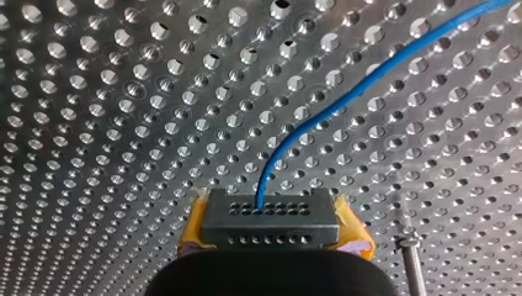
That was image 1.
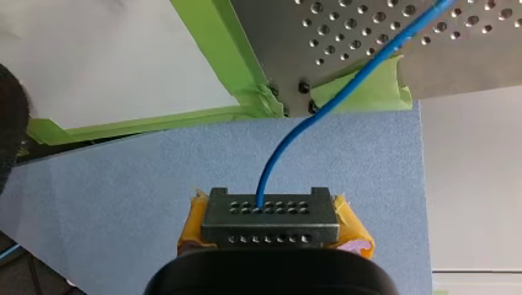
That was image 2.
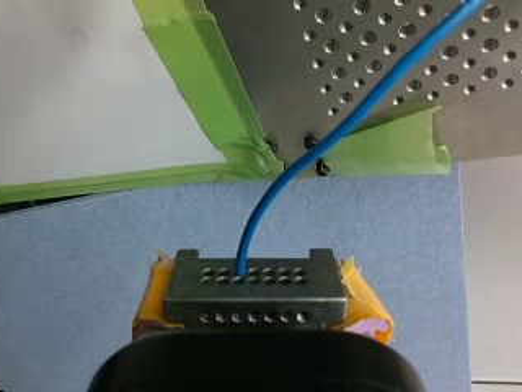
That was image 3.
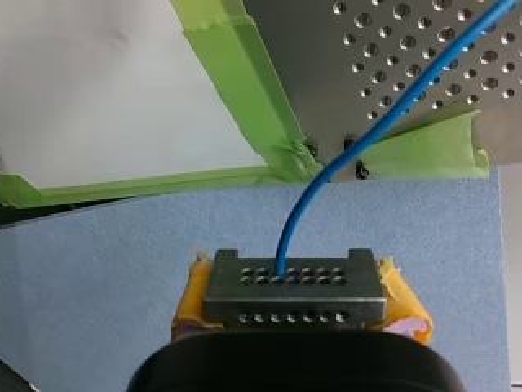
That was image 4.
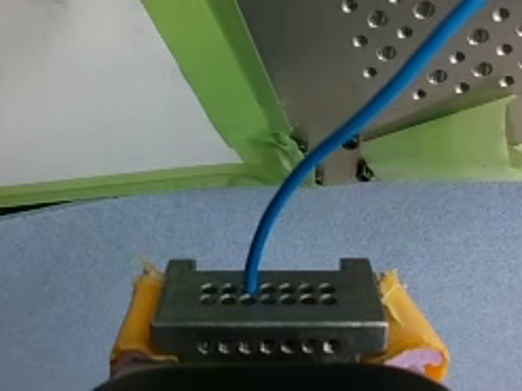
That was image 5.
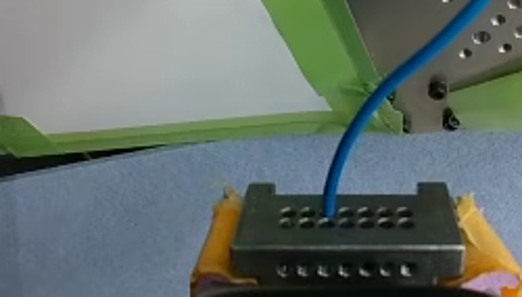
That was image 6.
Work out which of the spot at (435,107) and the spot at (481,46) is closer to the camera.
Of the spot at (435,107) and the spot at (481,46), the camera is closer to the spot at (481,46).
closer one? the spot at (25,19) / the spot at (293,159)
Between the spot at (25,19) and the spot at (293,159), the one more in the foreground is the spot at (25,19).
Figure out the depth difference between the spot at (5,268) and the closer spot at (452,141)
Along the viewing axis, the spot at (5,268) lies beyond the spot at (452,141) by 189 mm.
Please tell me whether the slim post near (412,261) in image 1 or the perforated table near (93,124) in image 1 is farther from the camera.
Given the slim post near (412,261) in image 1 and the perforated table near (93,124) in image 1, the farther one from the lens is the slim post.
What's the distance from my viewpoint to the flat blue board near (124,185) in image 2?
The camera is separated from the flat blue board near (124,185) in image 2 by 511 mm.
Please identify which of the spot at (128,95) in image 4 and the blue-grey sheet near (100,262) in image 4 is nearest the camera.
Checking the spot at (128,95) in image 4 against the blue-grey sheet near (100,262) in image 4, the one with less depth is the spot at (128,95) in image 4.
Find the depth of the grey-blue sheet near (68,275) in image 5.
Along the camera's viewing axis, the grey-blue sheet near (68,275) in image 5 is 514 mm out.
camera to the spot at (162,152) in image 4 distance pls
Measured from the camera, the spot at (162,152) in image 4 is 402 mm away.
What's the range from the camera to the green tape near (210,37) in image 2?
Measured from the camera, the green tape near (210,37) in image 2 is 303 mm away.
